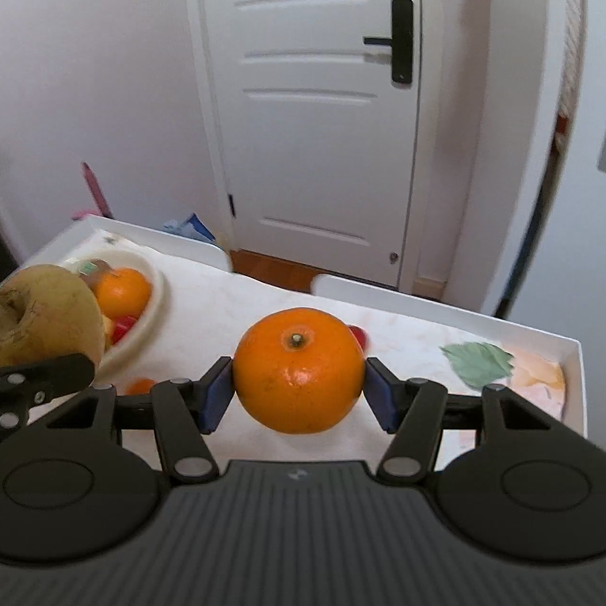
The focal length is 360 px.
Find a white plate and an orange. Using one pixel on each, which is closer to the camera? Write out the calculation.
White plate: pixel (134, 340), depth ≈ 30.3 cm
Orange: pixel (298, 362), depth ≈ 12.1 cm
Compare the depths: 12.1 < 30.3
Answer: orange
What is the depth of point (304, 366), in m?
0.12
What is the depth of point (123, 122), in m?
0.95
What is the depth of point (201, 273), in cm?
40.5
